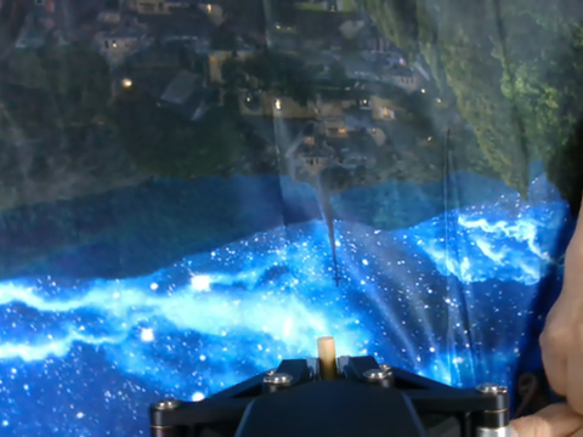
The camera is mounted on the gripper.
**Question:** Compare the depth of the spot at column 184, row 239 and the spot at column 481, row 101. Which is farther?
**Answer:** the spot at column 481, row 101

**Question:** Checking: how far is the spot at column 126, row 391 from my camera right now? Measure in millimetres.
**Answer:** 384mm

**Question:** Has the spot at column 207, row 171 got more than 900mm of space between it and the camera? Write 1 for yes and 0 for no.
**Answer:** 0

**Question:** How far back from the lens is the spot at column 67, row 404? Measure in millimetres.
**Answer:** 378mm

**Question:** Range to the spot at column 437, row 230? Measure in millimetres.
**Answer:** 444mm

